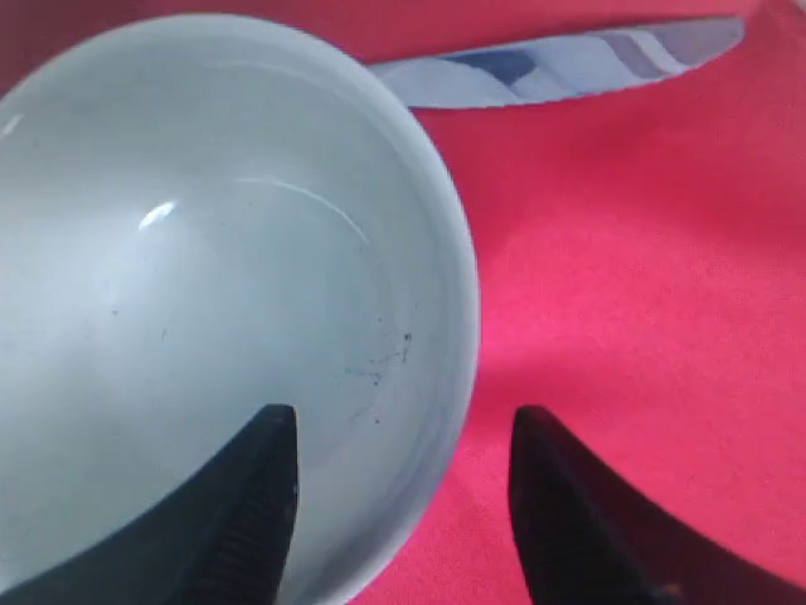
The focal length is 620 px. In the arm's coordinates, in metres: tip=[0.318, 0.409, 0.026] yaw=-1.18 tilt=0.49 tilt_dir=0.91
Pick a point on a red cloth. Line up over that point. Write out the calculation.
Red cloth: pixel (630, 252)
Spot straight below the gripper: (408, 452)
Error right in the picture ≈ 0.046 m
Error up in the picture ≈ 0.043 m
Picture right, in the arm's axes = (cos(yaw), sin(yaw)) = (cos(-1.18), sin(-1.18)) = (0.381, -0.925)
Picture up, in the arm's axes = (-sin(yaw), cos(yaw)) = (0.925, 0.381)
Move = error right × picture right + error up × picture up = 0.046 × (0.381, -0.925) + 0.043 × (0.925, 0.381) = (0.057, -0.026) m
Target = tip + move = (0.318, 0.409) + (0.057, -0.026) = (0.375, 0.383) m
Distance to move = √(0.057² + (-0.026)²) = 0.063 m
Lined up already (within 0.02 m)? 0.063 ≥ 0.02, so no
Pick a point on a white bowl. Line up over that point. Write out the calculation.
White bowl: pixel (203, 290)
Spot straight below the gripper: (408, 452)
Error right in the picture ≈ -0.066 m
Error up in the picture ≈ 0.032 m
Picture right, in the arm's axes = (cos(yaw), sin(yaw)) = (cos(-1.18), sin(-1.18)) = (0.381, -0.925)
Picture up, in the arm's axes = (-sin(yaw), cos(yaw)) = (0.925, 0.381)
Move = error right × picture right + error up × picture up = -0.066 × (0.381, -0.925) + 0.032 × (0.925, 0.381) = (0.004, 0.073) m
Target = tip + move = (0.318, 0.409) + (0.004, 0.073) = (0.322, 0.482) m
Distance to move = √(0.004² + 0.073²) = 0.073 m
Lined up already (within 0.02 m)? 0.073 ≥ 0.02, so no
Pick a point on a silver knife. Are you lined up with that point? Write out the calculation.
Silver knife: pixel (554, 69)
Spot straight below the gripper: (408, 452)
Error right in the picture ≈ 0.027 m
Error up in the picture ≈ 0.092 m
Picture right, in the arm's axes = (cos(yaw), sin(yaw)) = (cos(-1.18), sin(-1.18)) = (0.381, -0.925)
Picture up, in the arm's axes = (-sin(yaw), cos(yaw)) = (0.925, 0.381)
Move = error right × picture right + error up × picture up = 0.027 × (0.381, -0.925) + 0.092 × (0.925, 0.381) = (0.095, 0.010) m
Target = tip + move = (0.318, 0.409) + (0.095, 0.010) = (0.413, 0.419) m
Distance to move = √(0.095² + 0.010²) = 0.096 m
Lined up (within 0.02 m)? 0.096 ≥ 0.02, so no
